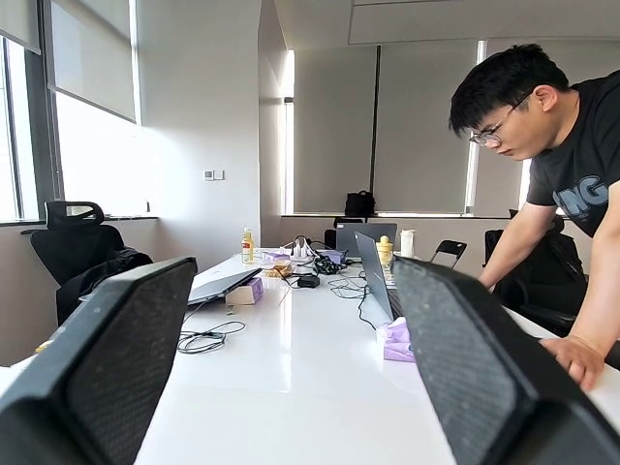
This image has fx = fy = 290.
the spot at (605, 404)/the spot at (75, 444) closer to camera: The spot at (75, 444)
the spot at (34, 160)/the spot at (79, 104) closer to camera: The spot at (34, 160)
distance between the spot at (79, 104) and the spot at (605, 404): 8.6 feet
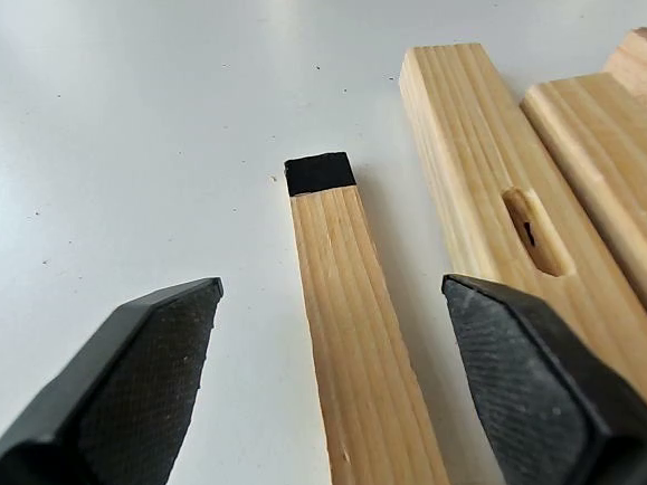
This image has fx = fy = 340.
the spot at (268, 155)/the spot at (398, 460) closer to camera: The spot at (398, 460)
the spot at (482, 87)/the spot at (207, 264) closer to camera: The spot at (207, 264)
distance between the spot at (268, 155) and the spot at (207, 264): 0.2 feet
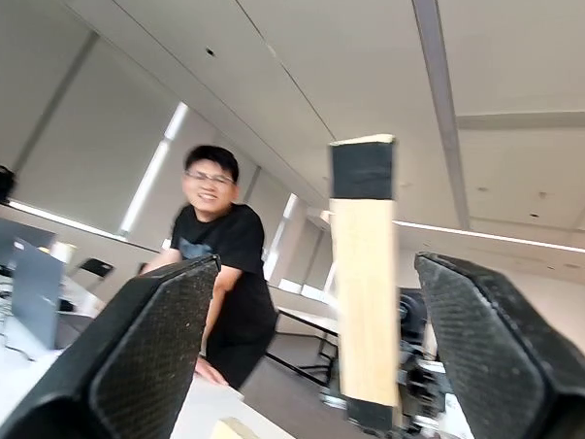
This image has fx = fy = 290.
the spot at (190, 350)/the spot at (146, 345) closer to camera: The spot at (146, 345)
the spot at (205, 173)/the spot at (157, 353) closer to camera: The spot at (157, 353)
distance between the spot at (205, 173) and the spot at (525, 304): 3.6 feet
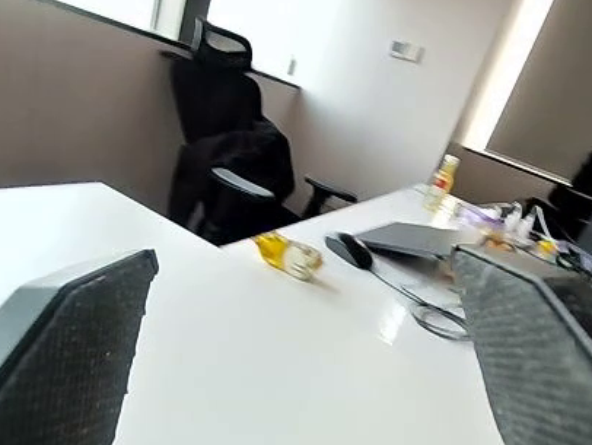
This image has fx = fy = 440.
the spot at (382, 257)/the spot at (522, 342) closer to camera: The spot at (522, 342)
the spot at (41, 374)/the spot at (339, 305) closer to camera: The spot at (41, 374)
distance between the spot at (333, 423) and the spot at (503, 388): 1.1 feet
